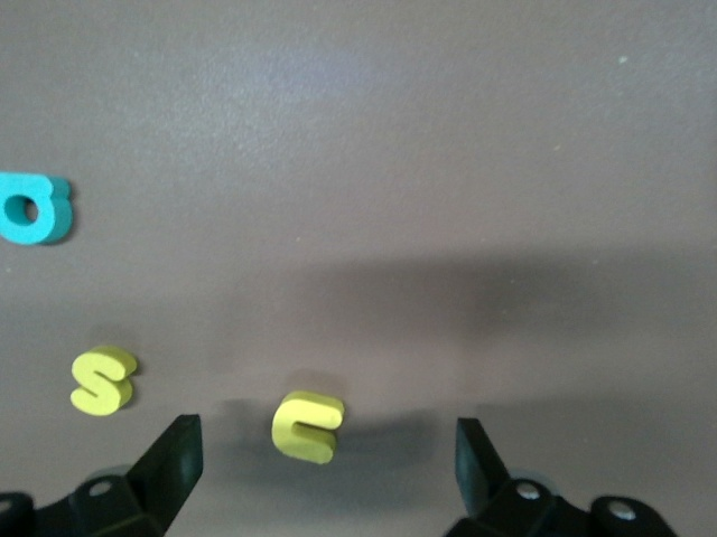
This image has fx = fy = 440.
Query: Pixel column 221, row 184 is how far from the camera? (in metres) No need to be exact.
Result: 0.15 metres
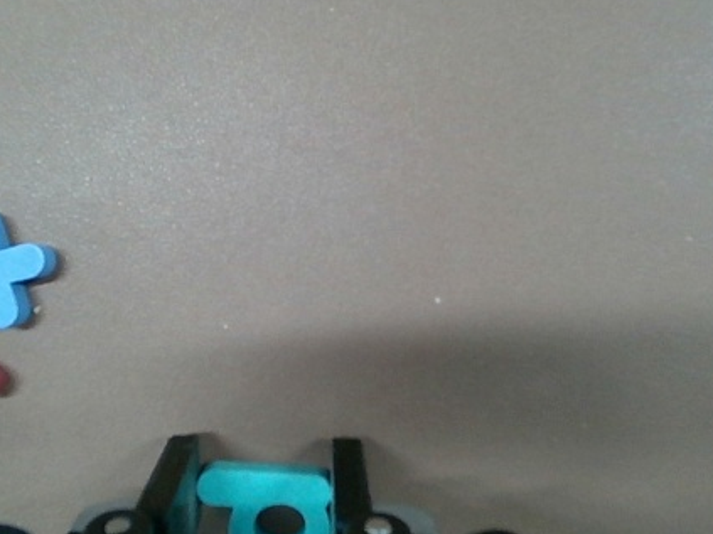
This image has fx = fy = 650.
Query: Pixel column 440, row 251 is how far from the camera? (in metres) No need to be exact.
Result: 0.16 metres
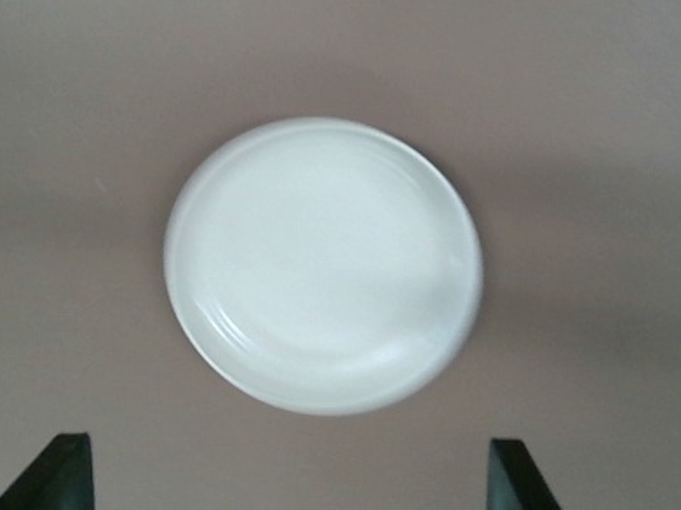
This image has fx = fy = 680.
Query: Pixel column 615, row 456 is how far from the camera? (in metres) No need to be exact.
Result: 0.50 metres
